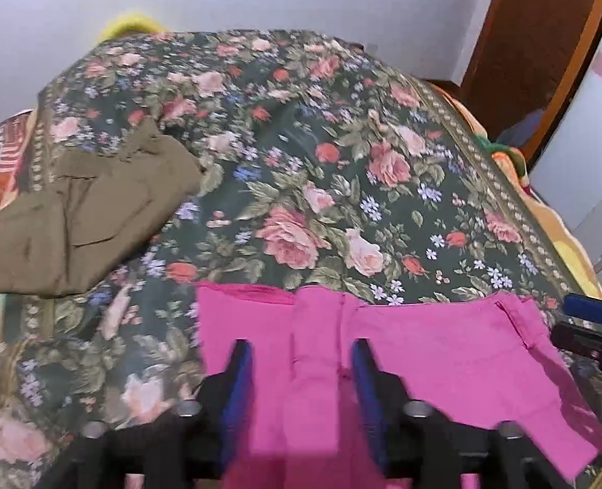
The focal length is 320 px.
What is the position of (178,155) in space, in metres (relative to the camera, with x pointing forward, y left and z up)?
(0.334, 0.138, 0.103)

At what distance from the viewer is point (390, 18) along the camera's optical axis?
57.64 inches

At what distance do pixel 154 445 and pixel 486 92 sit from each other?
2.47 m

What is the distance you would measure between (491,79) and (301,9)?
1385mm

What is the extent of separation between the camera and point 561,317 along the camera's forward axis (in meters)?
0.23

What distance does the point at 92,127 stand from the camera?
412 mm

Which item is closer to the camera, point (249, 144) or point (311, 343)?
point (311, 343)

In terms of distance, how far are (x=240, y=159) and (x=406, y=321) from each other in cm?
21.6

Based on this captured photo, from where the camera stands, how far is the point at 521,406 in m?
0.15

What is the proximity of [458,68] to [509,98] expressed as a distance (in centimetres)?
51.2

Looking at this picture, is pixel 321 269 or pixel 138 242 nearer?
pixel 321 269

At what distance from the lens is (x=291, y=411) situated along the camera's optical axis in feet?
0.40

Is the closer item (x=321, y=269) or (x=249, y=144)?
(x=321, y=269)

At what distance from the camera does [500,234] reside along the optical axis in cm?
31.5

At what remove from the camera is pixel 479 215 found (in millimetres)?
328

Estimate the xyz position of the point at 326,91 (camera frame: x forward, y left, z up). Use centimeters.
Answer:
(46.1, -3.9, 24.2)

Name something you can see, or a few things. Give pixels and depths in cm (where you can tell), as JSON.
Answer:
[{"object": "floral bedspread", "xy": [301, 168], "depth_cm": 31.1}, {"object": "wooden door", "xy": [544, 39]}]

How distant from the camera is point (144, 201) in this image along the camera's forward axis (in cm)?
32.2
